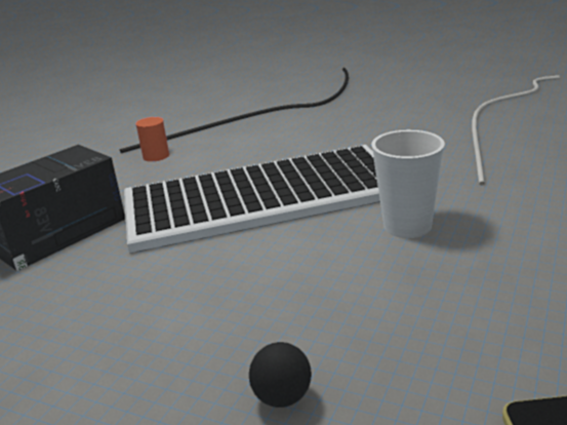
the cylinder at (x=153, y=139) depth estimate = 815 mm
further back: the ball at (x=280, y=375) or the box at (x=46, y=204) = the box
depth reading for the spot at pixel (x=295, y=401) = 418 mm
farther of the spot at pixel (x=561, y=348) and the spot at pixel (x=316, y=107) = the spot at pixel (x=316, y=107)
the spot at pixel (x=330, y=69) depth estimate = 1145 mm
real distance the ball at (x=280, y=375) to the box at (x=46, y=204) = 332 mm
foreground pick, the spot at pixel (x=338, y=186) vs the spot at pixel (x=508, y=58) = the spot at pixel (x=338, y=186)
